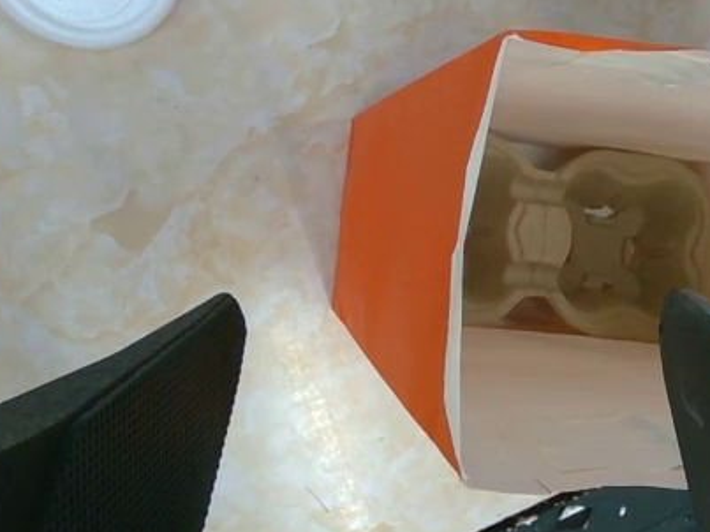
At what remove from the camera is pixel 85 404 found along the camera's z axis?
0.096 metres

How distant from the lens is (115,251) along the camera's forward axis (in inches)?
16.74

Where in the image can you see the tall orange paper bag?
(397,212)

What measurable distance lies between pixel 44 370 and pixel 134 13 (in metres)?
0.193

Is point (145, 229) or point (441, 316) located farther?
point (145, 229)

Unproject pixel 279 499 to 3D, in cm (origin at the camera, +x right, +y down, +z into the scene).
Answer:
(-4.1, 13.2, 45.1)

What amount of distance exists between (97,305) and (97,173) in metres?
0.070

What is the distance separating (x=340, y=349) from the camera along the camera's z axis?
1.468 ft

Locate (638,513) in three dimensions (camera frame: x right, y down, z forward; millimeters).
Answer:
(183, 160, 483)

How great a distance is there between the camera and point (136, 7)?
397mm

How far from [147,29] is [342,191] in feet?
0.438

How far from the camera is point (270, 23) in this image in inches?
16.70

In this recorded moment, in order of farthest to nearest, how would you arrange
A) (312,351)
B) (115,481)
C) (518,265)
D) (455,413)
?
1. (312,351)
2. (518,265)
3. (455,413)
4. (115,481)

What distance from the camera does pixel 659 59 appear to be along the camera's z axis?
0.636 ft

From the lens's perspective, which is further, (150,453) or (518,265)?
(518,265)

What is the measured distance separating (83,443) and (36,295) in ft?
1.173

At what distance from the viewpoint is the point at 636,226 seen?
1.400 feet

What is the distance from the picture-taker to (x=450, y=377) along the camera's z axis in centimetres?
18.4
